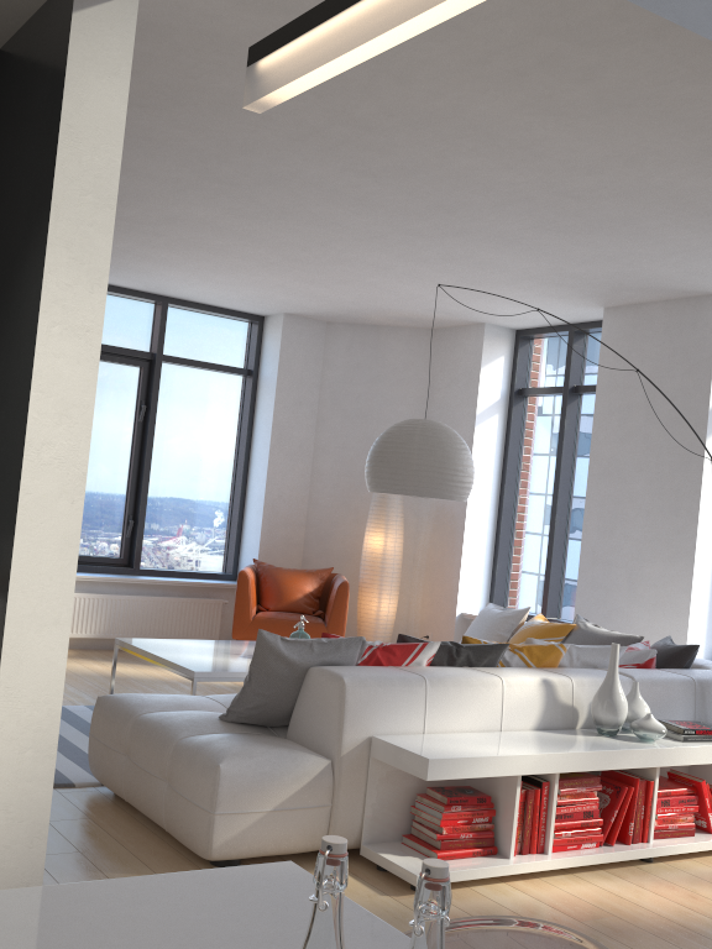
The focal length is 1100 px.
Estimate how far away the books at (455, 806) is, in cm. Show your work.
Edge pixels: (416, 802), (493, 803)
Real size ≈ 30.4 cm
Size in pixels = √((493 − 416)² + (803 − 802)²) = 77 px
Depth = focal length × real size ÷ size in pixels = 1100 × 30.4 ÷ 77 = 434.3 cm
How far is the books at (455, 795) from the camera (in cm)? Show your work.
Edge pixels: (426, 793), (491, 797)
Real size ≈ 25.5 cm
Size in pixels = √((491 − 426)² + (797 − 793)²) = 65 px
Depth = focal length × real size ÷ size in pixels = 1100 × 25.5 ÷ 65 = 431.5 cm
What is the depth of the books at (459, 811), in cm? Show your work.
Edge pixels: (414, 806), (493, 816)
Real size ≈ 31.5 cm
Size in pixels = √((493 − 414)² + (816 − 806)²) = 80 px
Depth = focal length × real size ÷ size in pixels = 1100 × 31.5 ÷ 80 = 433.1 cm
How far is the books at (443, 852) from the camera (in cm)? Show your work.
Edge pixels: (402, 843), (495, 854)
Real size ≈ 36.9 cm
Size in pixels = √((495 − 402)² + (854 − 843)²) = 94 px
Depth = focal length × real size ÷ size in pixels = 1100 × 36.9 ÷ 94 = 431.8 cm
